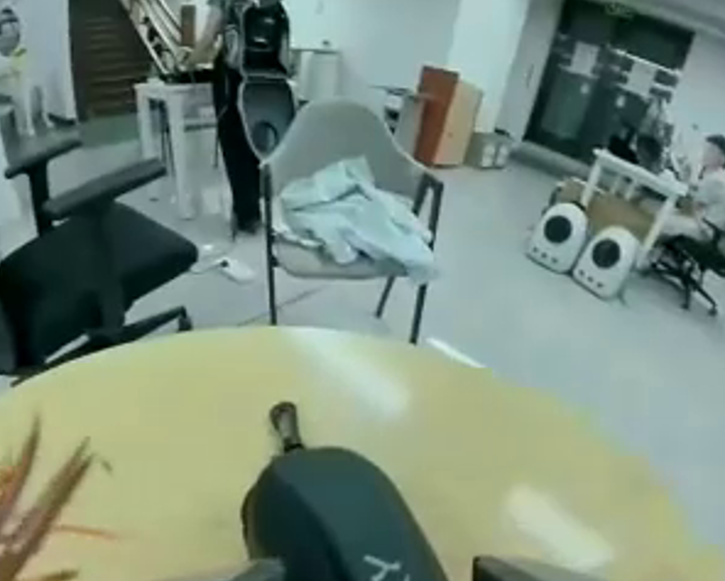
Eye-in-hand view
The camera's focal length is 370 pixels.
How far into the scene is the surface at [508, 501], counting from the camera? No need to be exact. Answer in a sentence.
The surface at [508, 501] has a depth from the camera of 17 centimetres.
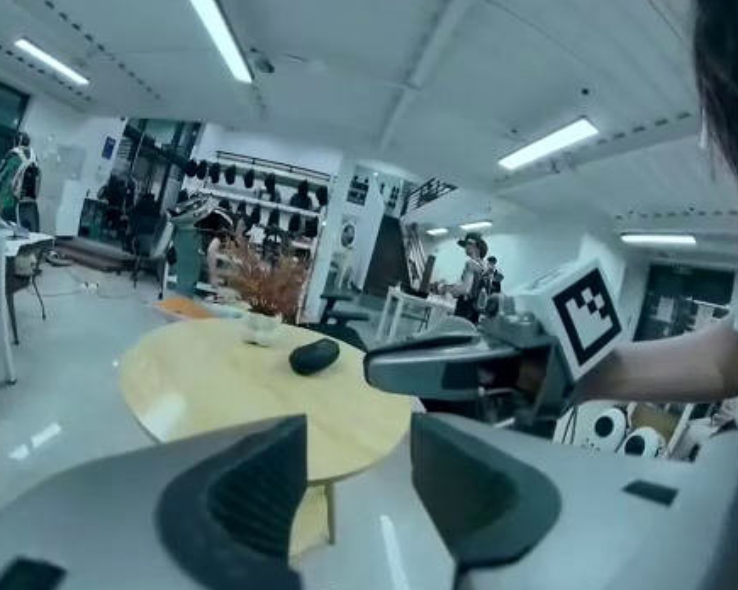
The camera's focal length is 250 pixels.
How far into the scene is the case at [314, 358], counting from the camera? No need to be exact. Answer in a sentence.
The case at [314, 358] has a depth from the camera of 53 centimetres.
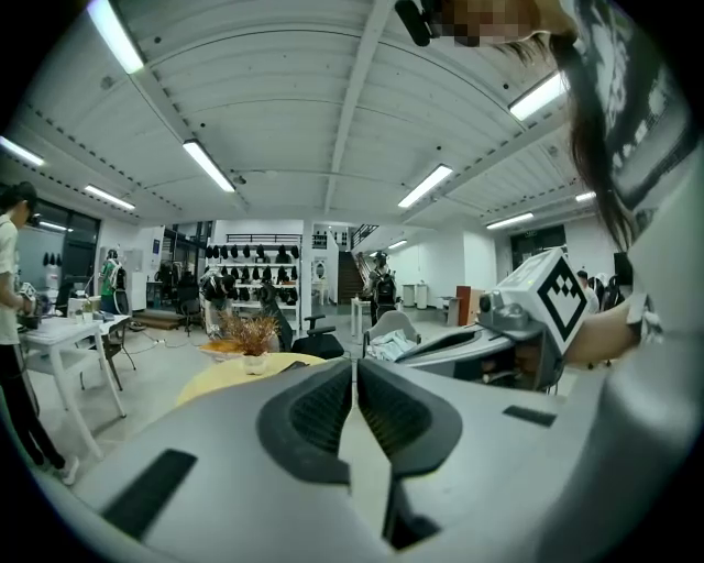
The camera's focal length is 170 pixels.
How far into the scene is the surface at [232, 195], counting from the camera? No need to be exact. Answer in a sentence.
The surface at [232, 195] has a depth from the camera of 258 centimetres.
